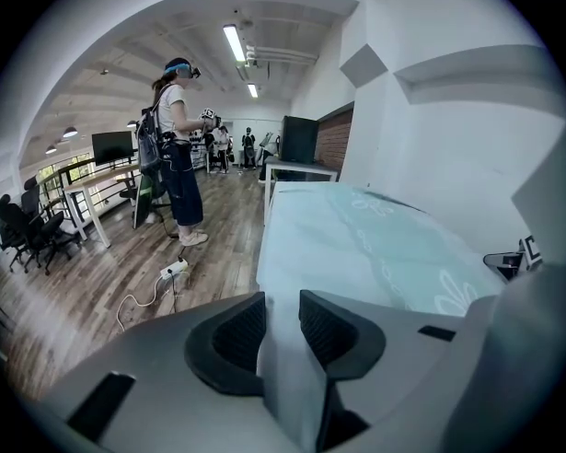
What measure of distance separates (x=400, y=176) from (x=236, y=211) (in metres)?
1.911

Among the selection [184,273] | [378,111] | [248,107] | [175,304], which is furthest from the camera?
[248,107]

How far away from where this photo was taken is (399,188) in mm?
714

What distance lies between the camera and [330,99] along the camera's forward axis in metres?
1.326

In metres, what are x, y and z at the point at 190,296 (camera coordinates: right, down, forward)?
(-0.636, 0.478, 0.795)

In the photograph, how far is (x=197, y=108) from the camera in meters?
3.876

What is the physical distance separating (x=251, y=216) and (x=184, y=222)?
896 mm

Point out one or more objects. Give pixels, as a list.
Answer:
- tablecloth [361,247]

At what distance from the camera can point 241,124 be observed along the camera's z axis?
4.388 metres

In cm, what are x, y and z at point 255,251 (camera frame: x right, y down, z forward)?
(-25.9, 23.8, 127.9)

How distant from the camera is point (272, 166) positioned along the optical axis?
1338 mm

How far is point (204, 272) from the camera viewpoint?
38.91 inches

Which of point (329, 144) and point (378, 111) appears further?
point (329, 144)

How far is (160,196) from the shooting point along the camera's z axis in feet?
4.863

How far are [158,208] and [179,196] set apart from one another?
1.380m

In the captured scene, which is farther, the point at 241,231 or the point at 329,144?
the point at 329,144

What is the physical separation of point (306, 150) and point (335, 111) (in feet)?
2.066

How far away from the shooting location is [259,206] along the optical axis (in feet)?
7.189
